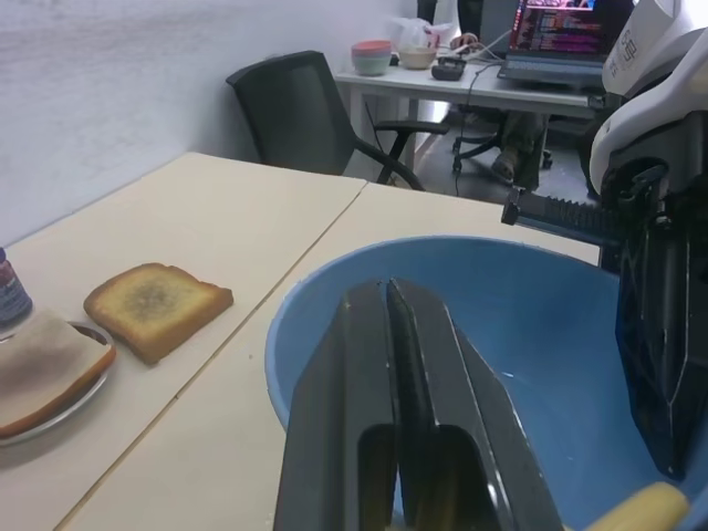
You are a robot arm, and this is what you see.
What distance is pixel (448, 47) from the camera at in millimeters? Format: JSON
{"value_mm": 1716}
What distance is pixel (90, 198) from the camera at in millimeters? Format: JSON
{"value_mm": 709}
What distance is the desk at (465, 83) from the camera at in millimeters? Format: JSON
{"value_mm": 1281}
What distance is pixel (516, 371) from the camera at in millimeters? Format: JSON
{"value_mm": 214}
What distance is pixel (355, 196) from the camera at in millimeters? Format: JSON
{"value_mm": 687}
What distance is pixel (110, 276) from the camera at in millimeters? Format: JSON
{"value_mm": 505}
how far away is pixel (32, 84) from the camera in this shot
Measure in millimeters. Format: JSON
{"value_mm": 598}
